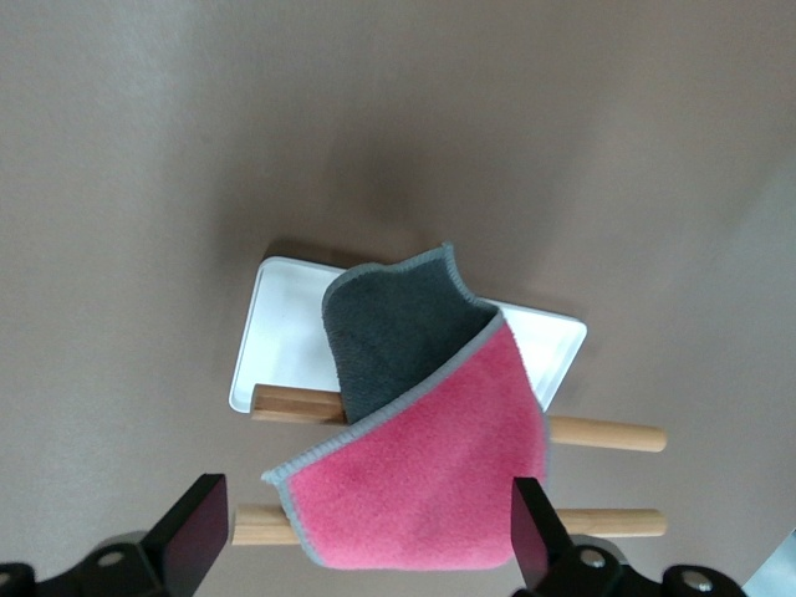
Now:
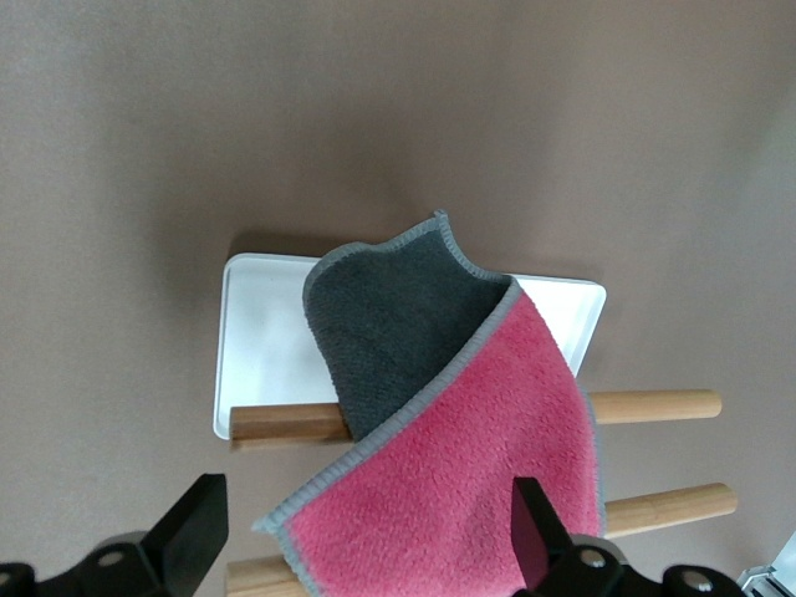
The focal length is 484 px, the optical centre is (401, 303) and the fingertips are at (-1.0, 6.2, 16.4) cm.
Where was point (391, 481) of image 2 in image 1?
[372, 459]
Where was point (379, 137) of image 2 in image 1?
[405, 174]
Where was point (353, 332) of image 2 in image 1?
[359, 338]
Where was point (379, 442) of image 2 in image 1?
[368, 427]
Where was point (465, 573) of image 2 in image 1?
[421, 542]
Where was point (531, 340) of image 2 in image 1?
[504, 364]
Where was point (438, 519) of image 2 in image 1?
[405, 495]
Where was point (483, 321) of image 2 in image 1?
[466, 343]
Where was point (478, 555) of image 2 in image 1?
[433, 529]
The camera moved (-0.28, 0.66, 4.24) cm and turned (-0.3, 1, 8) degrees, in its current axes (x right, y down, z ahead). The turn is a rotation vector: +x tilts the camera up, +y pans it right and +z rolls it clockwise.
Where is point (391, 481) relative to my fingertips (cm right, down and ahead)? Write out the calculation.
Same point in image 1: (372, 459)
Lens distortion: small
Without the rotation = (372, 459) rotated by (0.3, -1, -8) degrees = (385, 459)
Shift in y = 459 - 481 = -22 px
Pixels from centre = 459 - 303 = 156 px
Depth = (focal length * move down - pixels from centre * move ahead) / shift = (484 * 0.66 - 156 * 4.24) / (-22) = (319.44 - 661.44) / (-22) = -342 / (-22) = 15.5 cm
Right of the camera = (x - centre x) * depth / focal length = (391 - 401) * 15.5 / 484 = -0.3 cm
Down from the camera = (y - centre y) * depth / focal length = (481 - 303) * 15.5 / 484 = 5.7 cm
Offset = (right, down, depth) - fingertips = (-0.3, 5.7, 15.5) - (-1.0, 6.2, 16.4) = (0.7, -0.5, -0.9) cm
Between the fingers? yes
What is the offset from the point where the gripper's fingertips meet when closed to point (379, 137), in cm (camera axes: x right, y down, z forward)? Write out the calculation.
Same point in image 1: (405, 174)
Lens distortion: small
Without the rotation = (405, 174) rotated by (0.3, -1, -8) degrees = (378, 173)
Shift in y = 173 - 137 = 36 px
Pixels from centre = 173 - 303 = -130 px
Depth = (focal length * move down - pixels from centre * move ahead) / shift = (484 * 0.66 - (-130) * 4.24) / 36 = (319.44 - (-551.2)) / 36 = 870.64 / 36 = 24.2 cm
Right of the camera = (x - centre x) * depth / focal length = (379 - 401) * 24.2 / 484 = -1.1 cm
Down from the camera = (y - centre y) * depth / focal length = (137 - 303) * 24.2 / 484 = -8.3 cm
Offset = (right, down, depth) - fingertips = (-1.1, -8.3, 24.2) - (-1.0, 6.2, 16.4) = (-0.1, -14.5, 7.8) cm
Between the fingers? no
